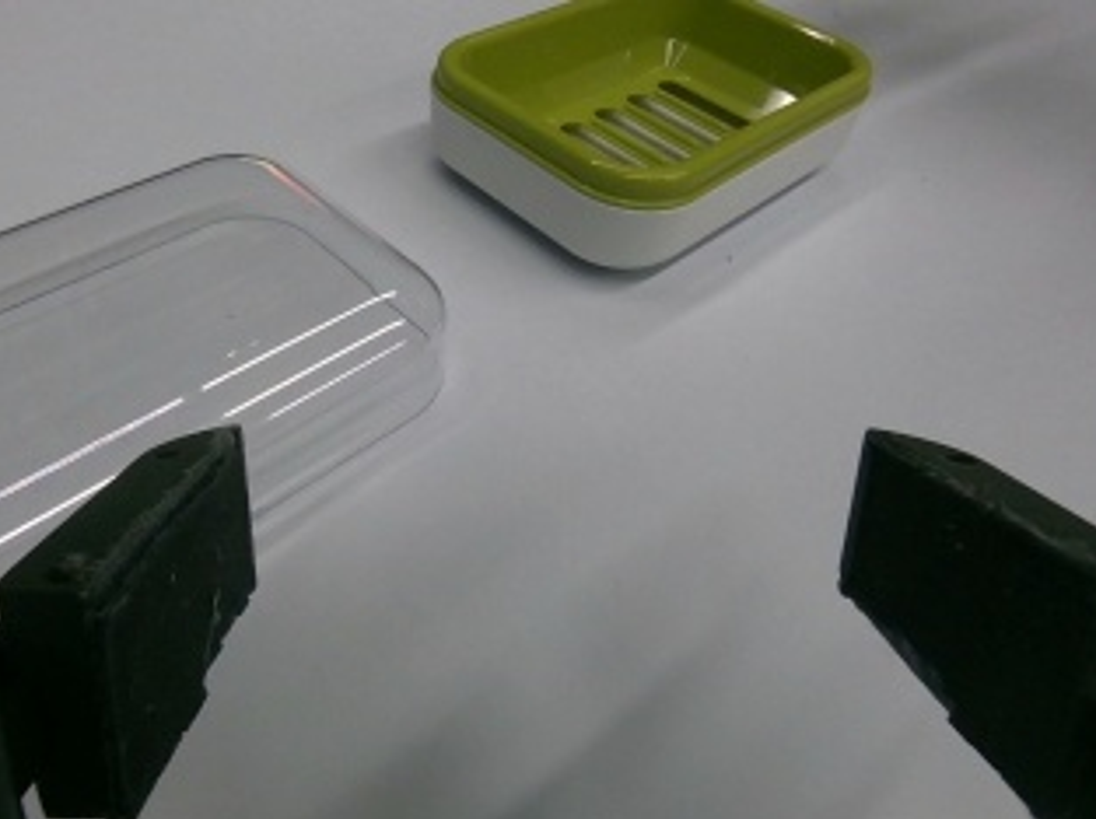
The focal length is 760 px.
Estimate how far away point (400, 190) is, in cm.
24.9
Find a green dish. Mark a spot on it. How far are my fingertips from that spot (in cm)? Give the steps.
Where the fingertips would meet: pixel (548, 470), depth ≈ 11.4 cm
Green dish: pixel (646, 96), depth ≈ 27.6 cm
Forward = object depth − fingertip depth = 27.6 − 11.4 = 16.2 cm
Right of the fingertips ≈ 5.0 cm
Down from the fingertips ≈ -12.6 cm
Straight-line distance = √(forward² + right² + down²) = √(16.2² + 5.0² + (-12.6)²) = 21.1 cm
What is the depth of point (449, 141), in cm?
23.8
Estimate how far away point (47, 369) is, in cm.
19.2
